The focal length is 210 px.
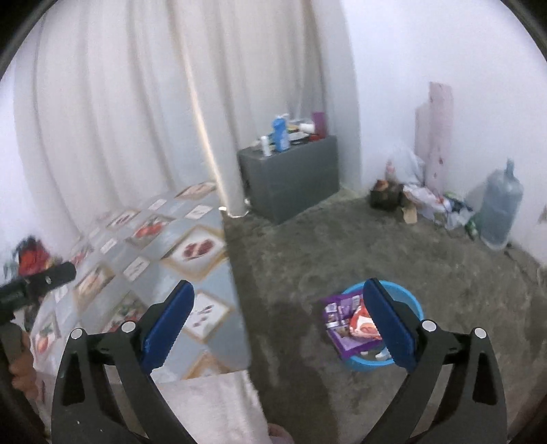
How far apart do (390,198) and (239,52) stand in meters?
1.169

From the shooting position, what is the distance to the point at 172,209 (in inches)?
19.37

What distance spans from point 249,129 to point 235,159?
200mm

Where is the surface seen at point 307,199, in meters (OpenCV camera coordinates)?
(0.153, -0.129, 1.172)

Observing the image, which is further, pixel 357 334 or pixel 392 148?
pixel 392 148

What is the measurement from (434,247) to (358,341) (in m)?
0.706

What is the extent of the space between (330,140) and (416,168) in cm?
60.2

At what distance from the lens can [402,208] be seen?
1.022 m

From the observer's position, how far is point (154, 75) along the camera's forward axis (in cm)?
74.6

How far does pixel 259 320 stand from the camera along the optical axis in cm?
66.7

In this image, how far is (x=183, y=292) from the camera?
0.307 feet

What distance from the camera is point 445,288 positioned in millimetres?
606

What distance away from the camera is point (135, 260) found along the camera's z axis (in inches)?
13.45

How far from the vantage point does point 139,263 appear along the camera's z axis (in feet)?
1.093

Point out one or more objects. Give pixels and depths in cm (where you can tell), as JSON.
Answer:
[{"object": "grey cabinet", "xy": [290, 178], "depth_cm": 104.5}, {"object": "purple wrapper", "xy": [338, 308], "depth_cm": 45.1}, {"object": "blue basket", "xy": [411, 301]}, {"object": "red-and-white wrapper", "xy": [362, 322], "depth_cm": 41.9}, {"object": "table", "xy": [144, 253], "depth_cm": 35.9}, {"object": "water jug", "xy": [499, 208]}]

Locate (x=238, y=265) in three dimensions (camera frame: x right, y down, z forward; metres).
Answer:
(-0.187, 0.192, 0.900)

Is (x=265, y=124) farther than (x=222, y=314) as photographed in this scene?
Yes

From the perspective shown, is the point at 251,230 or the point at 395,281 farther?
the point at 251,230
